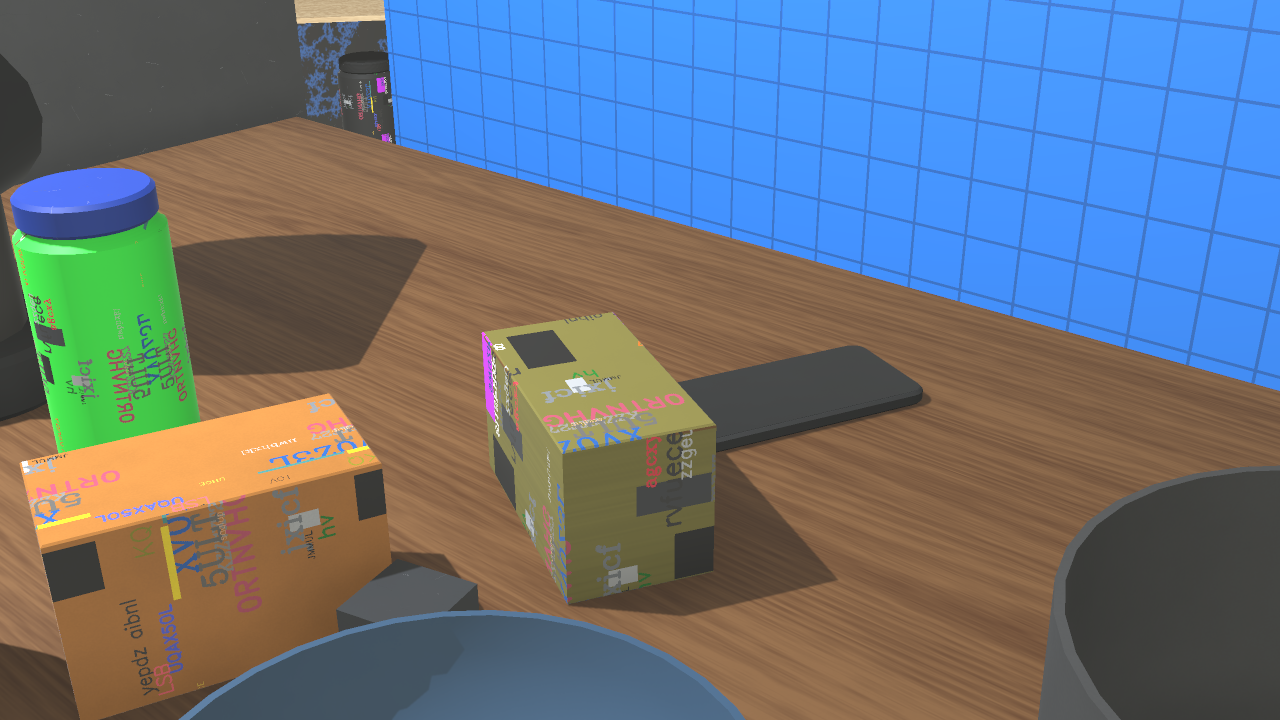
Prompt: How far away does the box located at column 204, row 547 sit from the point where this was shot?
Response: 494 millimeters, roughly.

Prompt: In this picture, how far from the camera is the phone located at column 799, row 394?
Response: Looks like 723 millimeters.

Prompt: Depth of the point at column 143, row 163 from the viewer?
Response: It's 1142 millimeters away.

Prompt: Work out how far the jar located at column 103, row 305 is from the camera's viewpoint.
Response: The depth is 596 millimeters.

